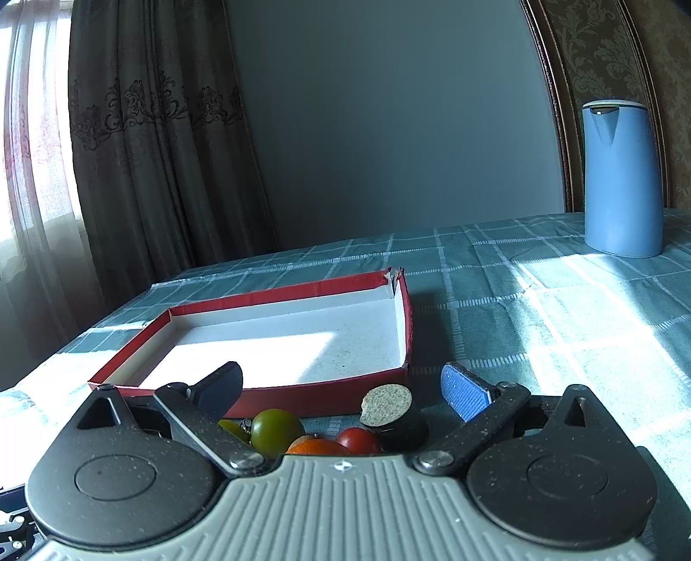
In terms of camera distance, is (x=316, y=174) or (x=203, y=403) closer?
(x=203, y=403)

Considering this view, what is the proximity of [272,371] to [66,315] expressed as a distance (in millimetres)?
863

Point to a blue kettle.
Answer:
[622, 177]

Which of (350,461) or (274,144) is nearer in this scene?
(350,461)

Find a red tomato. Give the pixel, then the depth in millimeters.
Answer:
(357, 440), 165 millimeters

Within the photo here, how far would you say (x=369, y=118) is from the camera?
110.5 centimetres

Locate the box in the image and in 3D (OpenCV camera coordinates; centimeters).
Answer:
(328, 393), at (-0.8, 7.0, 20.5)

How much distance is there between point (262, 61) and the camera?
1.177m

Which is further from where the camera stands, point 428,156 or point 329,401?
point 428,156

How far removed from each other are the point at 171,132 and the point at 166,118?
6.5 cm

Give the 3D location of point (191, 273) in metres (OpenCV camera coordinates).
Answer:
(-0.381, -0.034, 0.759)

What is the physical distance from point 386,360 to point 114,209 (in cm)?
105.9

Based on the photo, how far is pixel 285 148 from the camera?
1306 millimetres

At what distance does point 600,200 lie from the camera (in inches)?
14.10

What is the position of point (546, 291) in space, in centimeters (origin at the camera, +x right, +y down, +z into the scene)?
(22.6, 0.4, 30.6)

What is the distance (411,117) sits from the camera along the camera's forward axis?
1032mm

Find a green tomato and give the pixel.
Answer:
[277, 427]

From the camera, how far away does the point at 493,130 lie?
0.911 meters

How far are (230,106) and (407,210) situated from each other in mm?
944

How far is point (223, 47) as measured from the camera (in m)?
1.150

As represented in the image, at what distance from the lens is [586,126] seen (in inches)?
13.55
